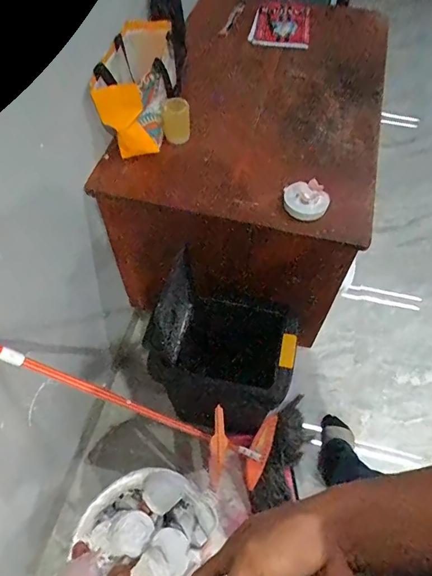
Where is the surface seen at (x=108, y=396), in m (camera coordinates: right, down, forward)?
(-0.235, 0.238, 0.923)

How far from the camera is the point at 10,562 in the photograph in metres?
0.953

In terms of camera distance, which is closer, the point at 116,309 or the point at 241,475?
the point at 241,475

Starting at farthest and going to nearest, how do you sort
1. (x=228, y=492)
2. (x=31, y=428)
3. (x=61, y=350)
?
(x=228, y=492)
(x=61, y=350)
(x=31, y=428)

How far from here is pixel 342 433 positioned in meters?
1.348

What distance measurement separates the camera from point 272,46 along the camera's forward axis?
128.8cm

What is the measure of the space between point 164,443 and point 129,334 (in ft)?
1.259

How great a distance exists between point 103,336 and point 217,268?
17.45 inches

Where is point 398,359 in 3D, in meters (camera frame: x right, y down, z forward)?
(0.641, 0.250, 1.474)

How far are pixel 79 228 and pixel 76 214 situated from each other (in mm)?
35

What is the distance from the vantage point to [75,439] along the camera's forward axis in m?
1.226

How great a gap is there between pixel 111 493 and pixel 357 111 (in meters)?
1.110

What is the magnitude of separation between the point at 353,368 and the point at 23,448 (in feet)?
3.444

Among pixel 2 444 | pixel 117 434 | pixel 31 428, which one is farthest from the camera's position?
pixel 117 434

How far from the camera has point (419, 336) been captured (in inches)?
60.10

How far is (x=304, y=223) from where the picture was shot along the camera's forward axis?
920 millimetres

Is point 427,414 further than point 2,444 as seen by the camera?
Yes

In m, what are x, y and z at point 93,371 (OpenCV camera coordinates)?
(-0.351, 0.239, 1.203)

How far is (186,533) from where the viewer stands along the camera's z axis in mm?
920

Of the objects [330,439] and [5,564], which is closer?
[5,564]

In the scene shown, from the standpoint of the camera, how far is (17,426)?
35.68 inches

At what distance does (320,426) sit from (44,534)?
2.812 feet

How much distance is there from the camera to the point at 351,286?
1.954 meters
